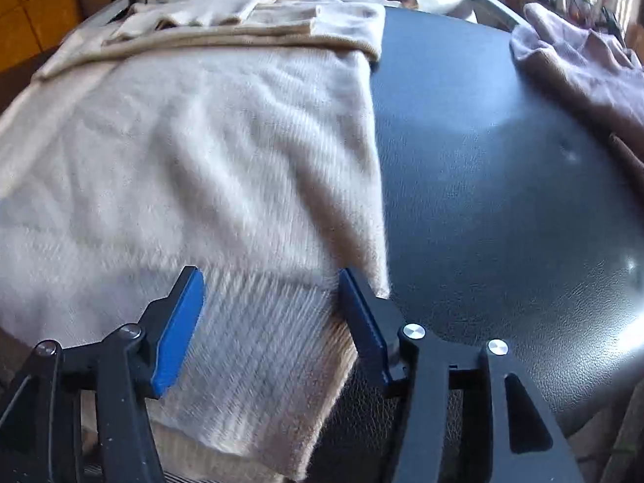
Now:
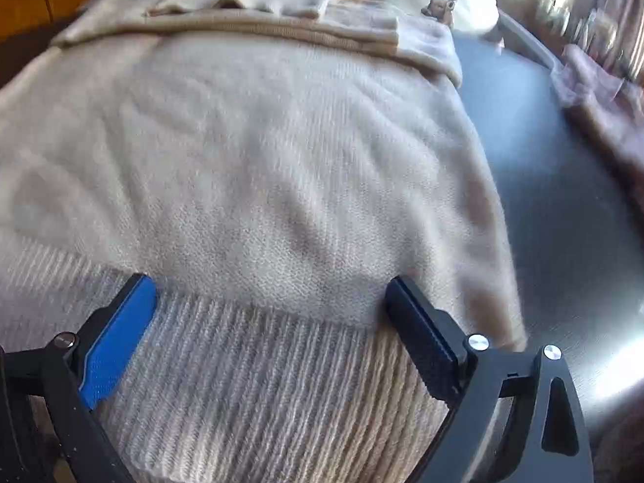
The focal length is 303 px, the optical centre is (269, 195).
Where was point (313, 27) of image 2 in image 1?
[234, 31]
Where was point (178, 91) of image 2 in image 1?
[116, 107]
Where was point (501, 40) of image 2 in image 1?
[471, 13]
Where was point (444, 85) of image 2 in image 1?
[354, 60]
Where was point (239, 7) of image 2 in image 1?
[175, 26]
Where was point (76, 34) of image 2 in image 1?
[50, 69]
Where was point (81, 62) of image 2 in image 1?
[55, 93]
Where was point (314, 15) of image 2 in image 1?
[236, 21]
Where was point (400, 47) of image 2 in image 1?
[312, 34]
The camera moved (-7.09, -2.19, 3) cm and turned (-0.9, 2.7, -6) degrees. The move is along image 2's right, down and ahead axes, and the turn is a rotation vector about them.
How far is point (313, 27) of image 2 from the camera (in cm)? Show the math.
Match in image 1: (234, 31)
Lens distortion: too large to triangulate
Depth ≈ 24.7 cm
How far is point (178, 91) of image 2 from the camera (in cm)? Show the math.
Match in image 1: (116, 107)
Lens distortion: too large to triangulate
Depth ≈ 18.9 cm
